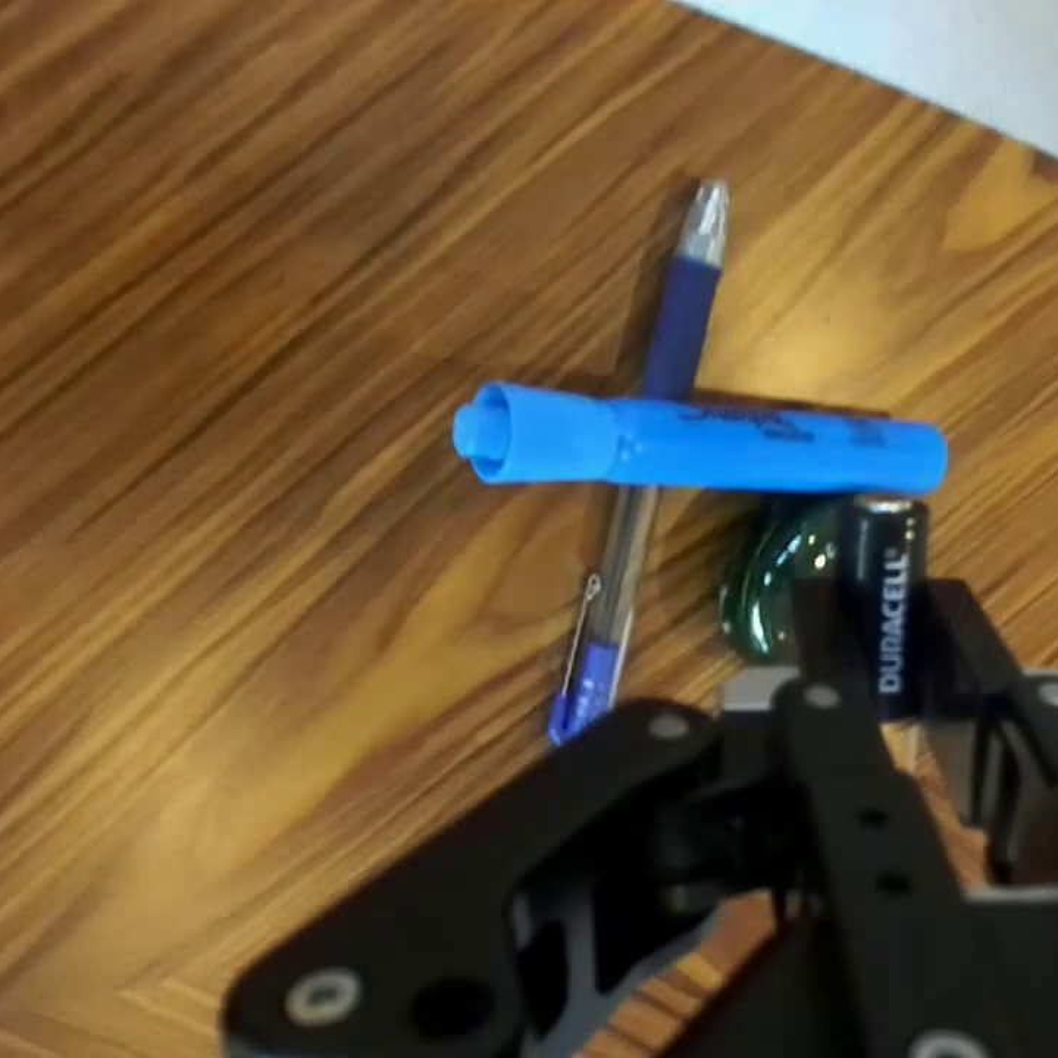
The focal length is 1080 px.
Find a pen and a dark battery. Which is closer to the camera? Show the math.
Pen: pixel (601, 626), depth: about 24.8 cm
Dark battery: pixel (883, 519), depth: about 15.9 cm
Depths: 15.9 < 24.8
Closer to the camera: dark battery
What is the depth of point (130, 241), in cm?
18.8
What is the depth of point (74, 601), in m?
0.199
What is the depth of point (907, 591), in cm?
16.1
